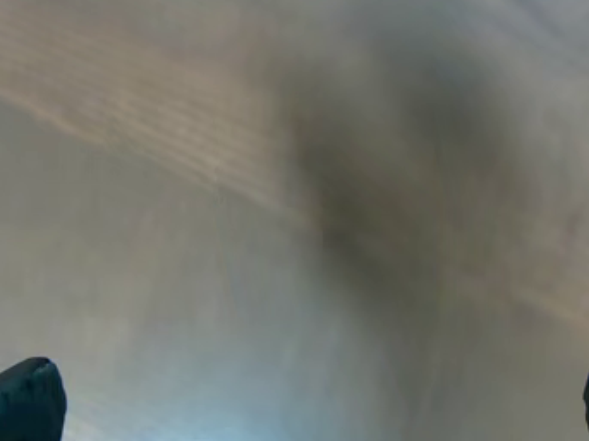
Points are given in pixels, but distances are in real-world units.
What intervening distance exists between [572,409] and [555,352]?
0.035 meters

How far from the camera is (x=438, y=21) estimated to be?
43.0 cm

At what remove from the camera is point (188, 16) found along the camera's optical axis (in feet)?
1.412

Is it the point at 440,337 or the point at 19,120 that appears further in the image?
the point at 19,120

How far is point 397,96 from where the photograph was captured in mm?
410

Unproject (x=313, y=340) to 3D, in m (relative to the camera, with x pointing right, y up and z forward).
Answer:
(0.013, -0.076, 0.360)

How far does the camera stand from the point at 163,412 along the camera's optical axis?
13.72 inches

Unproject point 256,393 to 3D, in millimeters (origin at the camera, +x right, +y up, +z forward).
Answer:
(-23, -106, 351)

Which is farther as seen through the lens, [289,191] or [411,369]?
[289,191]

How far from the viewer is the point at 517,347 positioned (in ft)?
1.176

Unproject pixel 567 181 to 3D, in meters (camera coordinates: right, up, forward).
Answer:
(0.198, 0.029, 0.391)

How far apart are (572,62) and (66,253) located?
398 mm

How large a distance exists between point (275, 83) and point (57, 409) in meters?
0.343

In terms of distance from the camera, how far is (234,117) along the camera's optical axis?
0.405 metres

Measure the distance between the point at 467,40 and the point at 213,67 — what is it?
7.84 inches

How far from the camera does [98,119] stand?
15.91 inches

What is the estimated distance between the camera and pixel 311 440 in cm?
34.4

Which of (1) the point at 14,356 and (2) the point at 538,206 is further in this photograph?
(2) the point at 538,206

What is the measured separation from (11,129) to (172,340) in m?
0.191

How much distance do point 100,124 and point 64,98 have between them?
3.5cm

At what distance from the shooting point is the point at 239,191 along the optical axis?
38.9cm
